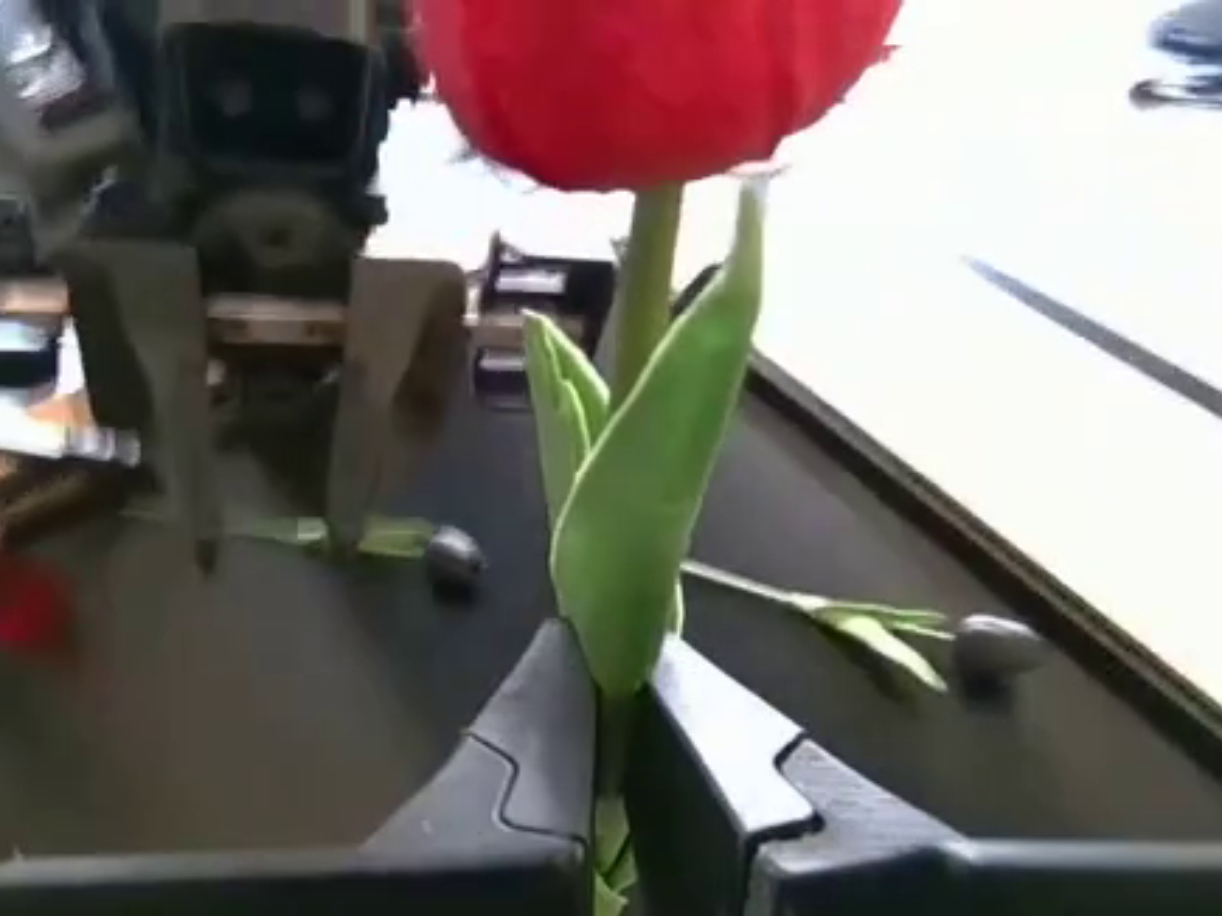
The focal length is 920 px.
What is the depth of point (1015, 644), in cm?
55.6
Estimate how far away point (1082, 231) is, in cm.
234.0
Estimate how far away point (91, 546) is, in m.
0.76
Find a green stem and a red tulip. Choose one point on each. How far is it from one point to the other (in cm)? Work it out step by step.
Green stem: pixel (644, 285), depth ≈ 9.1 cm
Red tulip: pixel (613, 94), depth ≈ 7.5 cm
Offset across the image ≈ 1.3 cm
Depth offset = 9.1 - 7.5 = 1.6 cm
Straight-line distance = sqrt(offset across the image^2 + depth offset^2) = sqrt(1.3^2 + 1.6^2) = 2.1 cm
